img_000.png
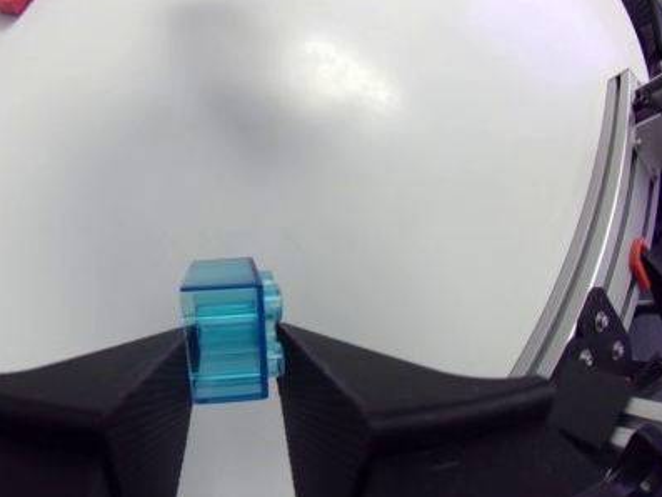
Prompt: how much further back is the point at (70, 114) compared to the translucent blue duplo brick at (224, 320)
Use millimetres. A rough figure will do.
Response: 84 mm

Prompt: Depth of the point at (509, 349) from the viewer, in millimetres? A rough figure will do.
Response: 243 mm

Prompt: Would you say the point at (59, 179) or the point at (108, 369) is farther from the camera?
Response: the point at (59, 179)

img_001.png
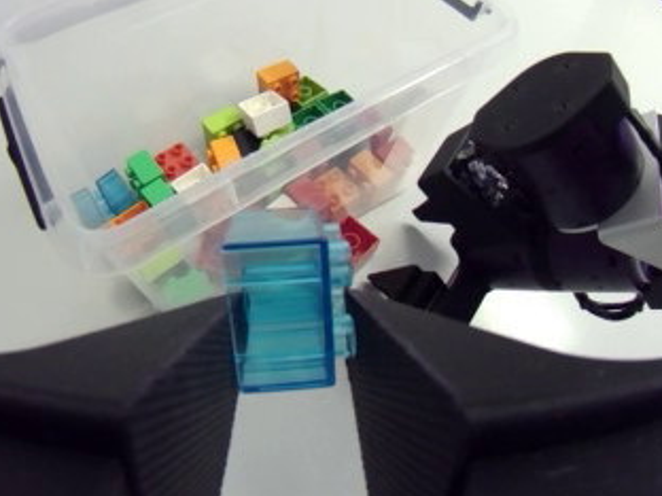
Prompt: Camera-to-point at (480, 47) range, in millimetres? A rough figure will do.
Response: 248 mm

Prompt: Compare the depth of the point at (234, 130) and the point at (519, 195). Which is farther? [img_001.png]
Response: the point at (234, 130)

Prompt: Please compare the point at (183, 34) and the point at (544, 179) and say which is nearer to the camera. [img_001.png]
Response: the point at (544, 179)

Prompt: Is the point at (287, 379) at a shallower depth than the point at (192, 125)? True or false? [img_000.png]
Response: true

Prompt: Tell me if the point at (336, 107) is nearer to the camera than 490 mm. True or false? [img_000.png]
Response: true

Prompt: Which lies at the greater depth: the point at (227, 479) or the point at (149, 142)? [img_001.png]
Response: the point at (149, 142)

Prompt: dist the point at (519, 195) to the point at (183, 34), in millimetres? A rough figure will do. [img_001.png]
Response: 258 mm

